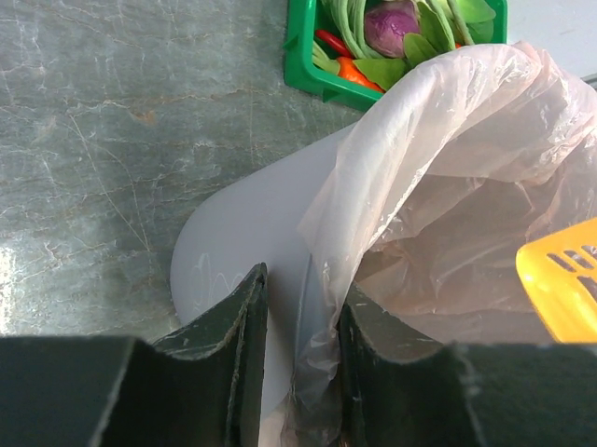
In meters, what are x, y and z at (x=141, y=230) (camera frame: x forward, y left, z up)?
(0.324, 0.145, -0.005)

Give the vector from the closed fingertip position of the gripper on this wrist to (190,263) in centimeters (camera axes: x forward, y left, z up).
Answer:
(13.6, 8.6, -1.1)

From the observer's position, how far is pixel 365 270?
37.6 centimetres

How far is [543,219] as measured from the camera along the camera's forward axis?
0.757 ft

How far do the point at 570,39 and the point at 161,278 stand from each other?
80.4 centimetres

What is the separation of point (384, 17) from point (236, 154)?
0.761 feet

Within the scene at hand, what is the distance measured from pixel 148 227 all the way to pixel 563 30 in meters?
0.761

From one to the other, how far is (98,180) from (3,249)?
84mm

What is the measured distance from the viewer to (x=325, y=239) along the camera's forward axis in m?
0.102

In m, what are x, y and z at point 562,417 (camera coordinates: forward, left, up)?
(0.029, -0.021, -0.016)

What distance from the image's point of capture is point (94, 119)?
30.6 centimetres

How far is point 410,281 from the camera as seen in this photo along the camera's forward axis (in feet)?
1.082

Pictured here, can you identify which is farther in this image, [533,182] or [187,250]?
[187,250]

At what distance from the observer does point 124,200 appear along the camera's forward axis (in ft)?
1.042

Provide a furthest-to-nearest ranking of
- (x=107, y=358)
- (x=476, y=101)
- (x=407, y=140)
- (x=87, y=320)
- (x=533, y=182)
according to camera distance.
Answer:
(x=87, y=320)
(x=533, y=182)
(x=476, y=101)
(x=407, y=140)
(x=107, y=358)

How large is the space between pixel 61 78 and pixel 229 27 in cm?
16.8

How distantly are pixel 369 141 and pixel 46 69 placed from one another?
30.2cm

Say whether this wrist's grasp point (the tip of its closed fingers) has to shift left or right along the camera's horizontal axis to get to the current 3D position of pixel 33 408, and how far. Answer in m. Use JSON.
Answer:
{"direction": "left", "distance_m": 0.020}

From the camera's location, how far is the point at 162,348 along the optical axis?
0.231 feet

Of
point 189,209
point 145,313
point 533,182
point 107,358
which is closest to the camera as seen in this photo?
point 107,358

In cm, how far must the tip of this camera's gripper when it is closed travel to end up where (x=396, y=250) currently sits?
21.5

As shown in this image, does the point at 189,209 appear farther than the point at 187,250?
Yes

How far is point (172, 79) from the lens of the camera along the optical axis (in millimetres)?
342

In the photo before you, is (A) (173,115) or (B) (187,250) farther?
(A) (173,115)

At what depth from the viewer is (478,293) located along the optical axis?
27.8 centimetres

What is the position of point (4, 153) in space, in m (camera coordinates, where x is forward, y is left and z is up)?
(0.272, 0.226, 0.054)

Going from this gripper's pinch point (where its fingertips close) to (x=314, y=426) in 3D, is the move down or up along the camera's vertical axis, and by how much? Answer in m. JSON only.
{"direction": "down", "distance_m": 0.034}
